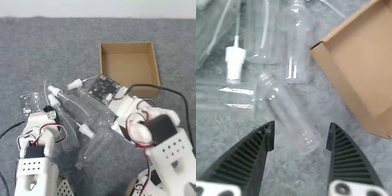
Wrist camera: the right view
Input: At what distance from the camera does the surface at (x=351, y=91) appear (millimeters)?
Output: About 242 mm.
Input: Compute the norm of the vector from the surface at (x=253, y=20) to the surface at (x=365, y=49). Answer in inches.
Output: Looks like 7.0 in.
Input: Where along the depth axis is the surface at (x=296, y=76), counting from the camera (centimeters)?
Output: It's about 26.8 cm away.
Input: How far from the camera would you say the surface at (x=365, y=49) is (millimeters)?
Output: 297 mm, roughly.
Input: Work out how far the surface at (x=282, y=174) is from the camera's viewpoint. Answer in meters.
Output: The camera is 0.261 m from the surface at (x=282, y=174).
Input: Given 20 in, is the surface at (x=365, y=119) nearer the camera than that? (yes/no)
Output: yes
